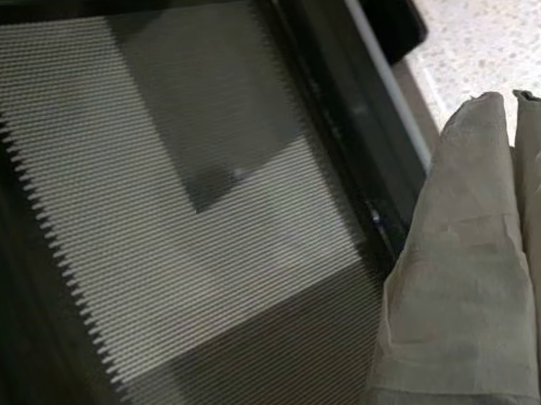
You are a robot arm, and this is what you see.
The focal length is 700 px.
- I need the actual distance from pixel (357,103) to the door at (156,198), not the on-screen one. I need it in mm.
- Roughly 125 mm.
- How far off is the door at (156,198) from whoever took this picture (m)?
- Its depth is about 0.331 m.
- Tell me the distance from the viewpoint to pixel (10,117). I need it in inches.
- Close to 12.2 in.
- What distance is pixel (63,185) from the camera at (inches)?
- Close to 12.3 in.
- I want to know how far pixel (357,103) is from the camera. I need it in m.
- Roughly 0.391 m.
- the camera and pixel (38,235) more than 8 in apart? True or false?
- true
